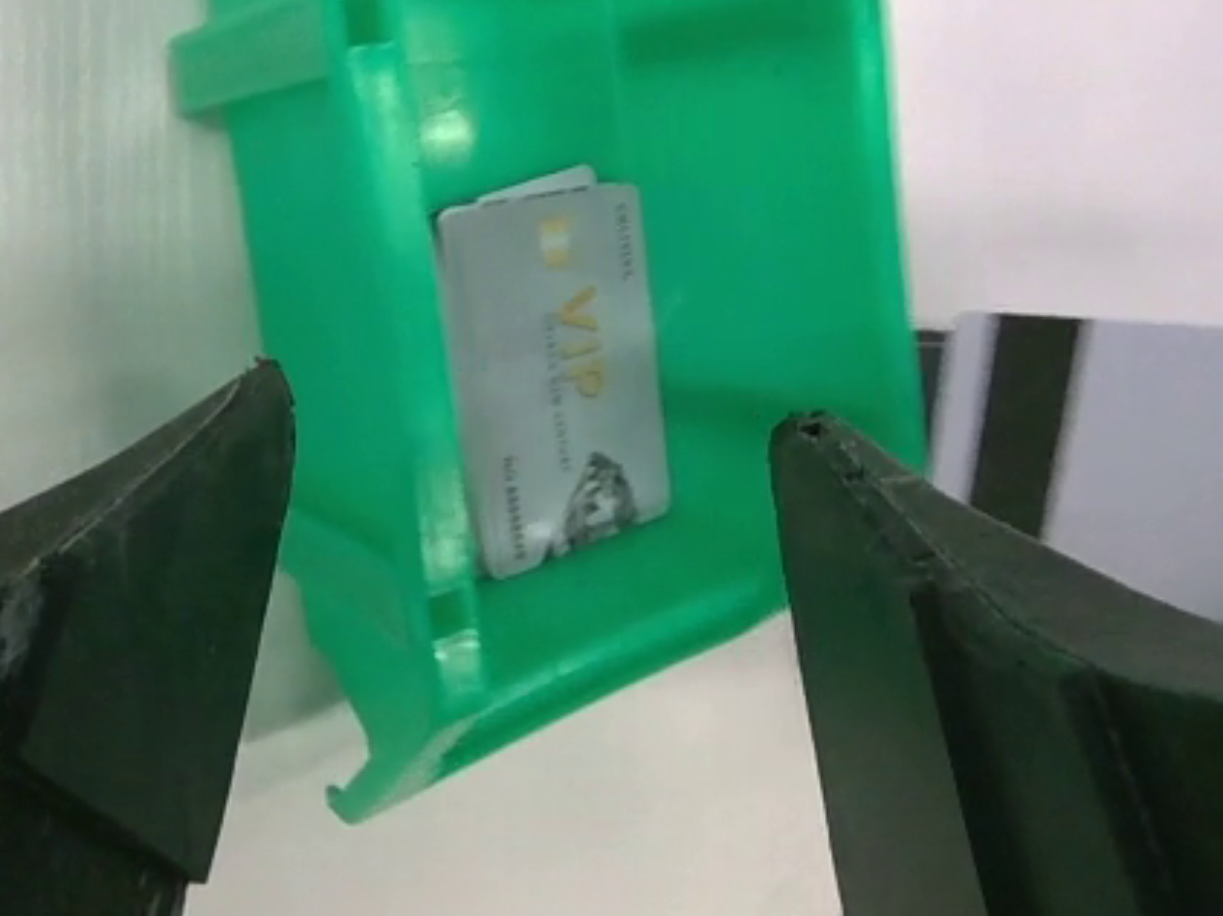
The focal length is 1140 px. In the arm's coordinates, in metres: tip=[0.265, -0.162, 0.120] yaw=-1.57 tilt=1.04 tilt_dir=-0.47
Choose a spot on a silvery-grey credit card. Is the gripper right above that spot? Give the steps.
Silvery-grey credit card: pixel (560, 369)
Going straight down, the gripper lands at: (430, 417)
Error right in the image: about 0.078 m
Error up in the image: about 0.000 m
Image right, in the arm's axes = (cos(yaw), sin(yaw)) = (cos(-1.57), sin(-1.57)) = (0.001, -1.000)
Image up, in the arm's axes = (-sin(yaw), cos(yaw)) = (1.000, 0.001)
Move = error right * image right + error up * image up = 0.078 * (0.001, -1.000) + 0.000 * (1.000, 0.001) = (0.000, -0.078) m
Target = tip + move = (0.265, -0.162) + (0.000, -0.078) = (0.265, -0.240) m
Length of the move = sqrt(0.000^2 + (-0.078)^2) = 0.078 m
Lined up (within 0.02 m)? 0.078 >= 0.02, so no
